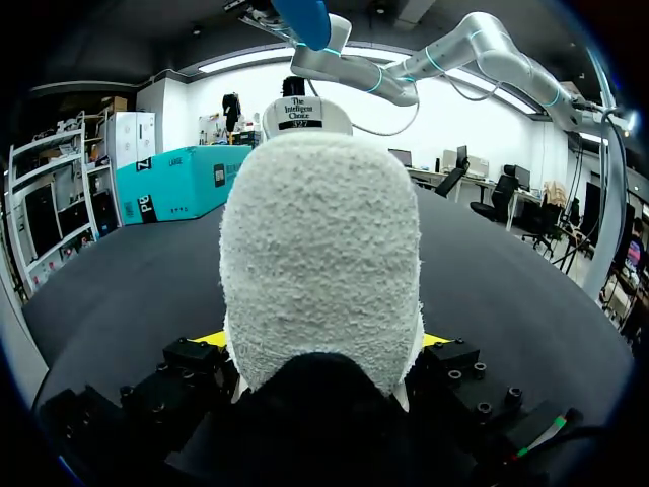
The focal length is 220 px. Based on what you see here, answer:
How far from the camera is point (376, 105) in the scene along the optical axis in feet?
8.587

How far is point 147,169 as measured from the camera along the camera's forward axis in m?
0.340

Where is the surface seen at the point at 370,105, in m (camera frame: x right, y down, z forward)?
(0.718, -2.147, 2.621)

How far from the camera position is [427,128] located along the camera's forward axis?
106.94 inches

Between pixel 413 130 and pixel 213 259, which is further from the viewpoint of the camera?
pixel 413 130

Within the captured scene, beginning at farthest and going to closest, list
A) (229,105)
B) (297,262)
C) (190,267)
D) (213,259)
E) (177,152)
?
(229,105) → (177,152) → (213,259) → (190,267) → (297,262)

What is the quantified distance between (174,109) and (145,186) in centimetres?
357.9

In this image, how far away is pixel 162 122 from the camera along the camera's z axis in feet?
7.120

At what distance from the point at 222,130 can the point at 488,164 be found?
4.700 metres

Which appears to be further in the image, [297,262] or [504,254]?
[504,254]

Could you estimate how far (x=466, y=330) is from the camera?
5.30 inches

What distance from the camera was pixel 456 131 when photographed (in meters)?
2.685

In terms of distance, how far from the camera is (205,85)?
8.139 feet

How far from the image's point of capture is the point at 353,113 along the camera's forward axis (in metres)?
2.683

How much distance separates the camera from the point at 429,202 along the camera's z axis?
0.552m

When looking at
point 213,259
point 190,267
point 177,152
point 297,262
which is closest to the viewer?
point 297,262

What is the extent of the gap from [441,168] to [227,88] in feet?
12.029

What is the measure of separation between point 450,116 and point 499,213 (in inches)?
71.02

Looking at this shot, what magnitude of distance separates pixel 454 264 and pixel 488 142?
14.069ft

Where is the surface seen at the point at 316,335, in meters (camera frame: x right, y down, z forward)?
(-0.002, 0.024, 0.056)

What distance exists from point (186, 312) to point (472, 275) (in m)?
0.301

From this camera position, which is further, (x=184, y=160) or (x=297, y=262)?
(x=184, y=160)

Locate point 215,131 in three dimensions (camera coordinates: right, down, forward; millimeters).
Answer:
(-1758, -1929, 2818)
